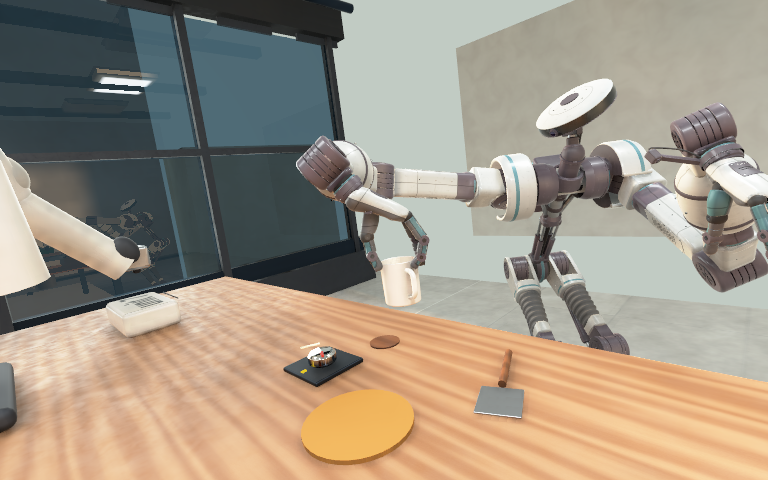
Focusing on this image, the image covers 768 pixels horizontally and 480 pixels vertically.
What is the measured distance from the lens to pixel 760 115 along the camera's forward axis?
4247mm

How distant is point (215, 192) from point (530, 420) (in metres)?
3.431

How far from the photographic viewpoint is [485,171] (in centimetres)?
130.8

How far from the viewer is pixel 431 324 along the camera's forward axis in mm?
1103

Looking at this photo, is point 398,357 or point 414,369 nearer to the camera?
point 414,369

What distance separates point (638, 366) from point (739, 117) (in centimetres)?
531.8

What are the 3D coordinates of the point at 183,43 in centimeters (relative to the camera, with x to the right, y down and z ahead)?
(-171.0, -167.6, 327.7)

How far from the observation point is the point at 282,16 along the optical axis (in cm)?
388.8

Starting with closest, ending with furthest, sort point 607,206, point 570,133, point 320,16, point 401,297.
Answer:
point 401,297
point 570,133
point 607,206
point 320,16

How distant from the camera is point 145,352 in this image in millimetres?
1172

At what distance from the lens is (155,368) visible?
104.2 cm

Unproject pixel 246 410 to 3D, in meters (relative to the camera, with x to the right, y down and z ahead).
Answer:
(-0.277, 0.343, 0.774)

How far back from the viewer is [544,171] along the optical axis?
1.301 meters

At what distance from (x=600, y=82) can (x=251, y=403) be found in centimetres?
133.1

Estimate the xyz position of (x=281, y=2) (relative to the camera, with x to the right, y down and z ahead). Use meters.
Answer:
(-1.034, -2.397, 3.878)

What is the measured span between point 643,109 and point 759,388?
215.58 inches

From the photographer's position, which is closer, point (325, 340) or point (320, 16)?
point (325, 340)

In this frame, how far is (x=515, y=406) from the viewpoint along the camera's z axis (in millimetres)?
668

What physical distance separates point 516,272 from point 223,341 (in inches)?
46.71

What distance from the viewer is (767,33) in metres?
4.095

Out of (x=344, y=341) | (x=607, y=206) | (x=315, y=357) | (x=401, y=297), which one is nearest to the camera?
(x=401, y=297)

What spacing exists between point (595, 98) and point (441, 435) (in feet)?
3.474

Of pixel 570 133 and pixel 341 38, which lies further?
pixel 341 38
